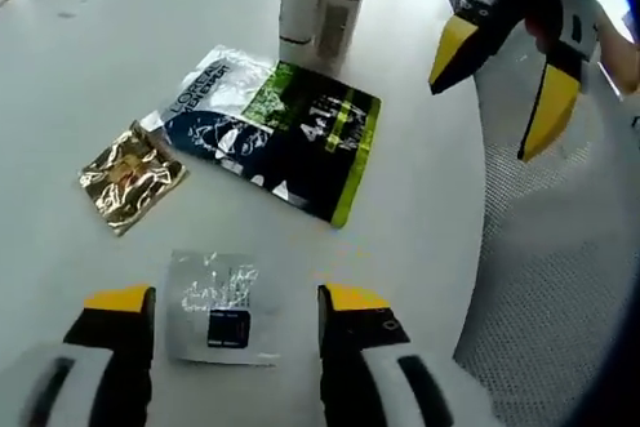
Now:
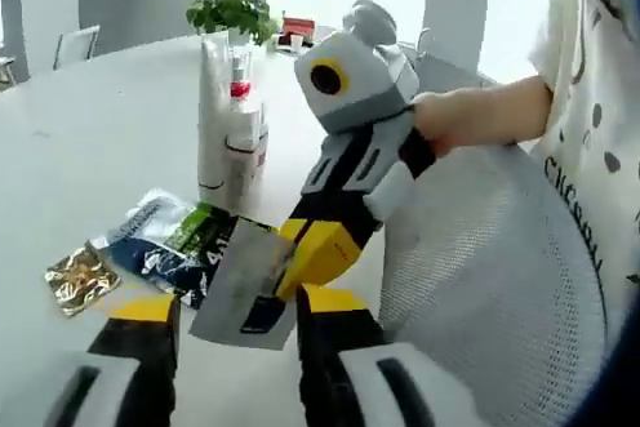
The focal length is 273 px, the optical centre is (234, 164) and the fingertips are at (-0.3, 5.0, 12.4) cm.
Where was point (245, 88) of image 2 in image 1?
out of view
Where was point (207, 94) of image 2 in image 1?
out of view
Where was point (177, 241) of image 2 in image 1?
[258, 111]
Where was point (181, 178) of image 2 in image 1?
[250, 35]
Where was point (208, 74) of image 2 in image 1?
out of view
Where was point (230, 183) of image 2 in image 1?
[322, 39]
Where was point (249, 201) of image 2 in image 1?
[344, 64]
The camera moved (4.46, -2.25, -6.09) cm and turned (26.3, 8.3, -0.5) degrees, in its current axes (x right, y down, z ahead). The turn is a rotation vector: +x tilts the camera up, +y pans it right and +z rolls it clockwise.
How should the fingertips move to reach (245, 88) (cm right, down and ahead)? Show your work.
Same point in image 1: out of view, so can't triangulate
Estimated depth ~ 28.3 cm
Right of the camera ~ 1.2 cm
Down from the camera ~ -8.1 cm
From the fingertips = (right, down, depth) - fingertips = (1.2, -8.1, 28.3) - (-0.3, 5.0, 12.4) = (1.5, -13.1, 15.9) cm
If I closed now, would that point be between the fingertips? no
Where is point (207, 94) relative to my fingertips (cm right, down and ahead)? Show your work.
Same point in image 1: out of view, so can't triangulate
Estimated depth ~ 22.9 cm
Right of the camera = (x - centre x) * depth / focal length = (207 - 234) * 22.9 / 273 = -2.3 cm
Down from the camera = (y - centre y) * depth / focal length = (94 - 164) * 22.9 / 273 = -5.9 cm
From the fingertips = (right, down, depth) - fingertips = (-2.3, -5.9, 22.9) - (-0.3, 5.0, 12.4) = (-2.0, -10.9, 10.5) cm
If I closed now, would that point be between the fingertips? no
